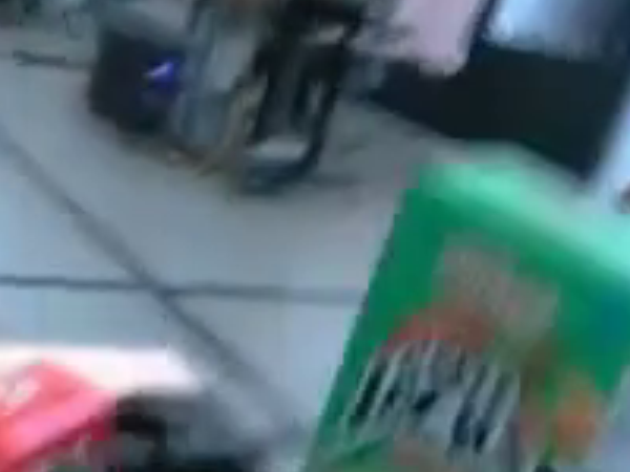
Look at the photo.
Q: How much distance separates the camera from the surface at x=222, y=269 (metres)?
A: 3.615 metres.
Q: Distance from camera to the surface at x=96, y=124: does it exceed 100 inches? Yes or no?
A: Yes.
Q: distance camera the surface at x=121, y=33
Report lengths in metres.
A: 4.808 metres.
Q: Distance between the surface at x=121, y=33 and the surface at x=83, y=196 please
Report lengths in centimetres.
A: 127.0 centimetres.
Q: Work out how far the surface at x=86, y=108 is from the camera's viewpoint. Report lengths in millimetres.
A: 5019 millimetres.
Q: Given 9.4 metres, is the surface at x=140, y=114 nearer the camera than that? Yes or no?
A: Yes.
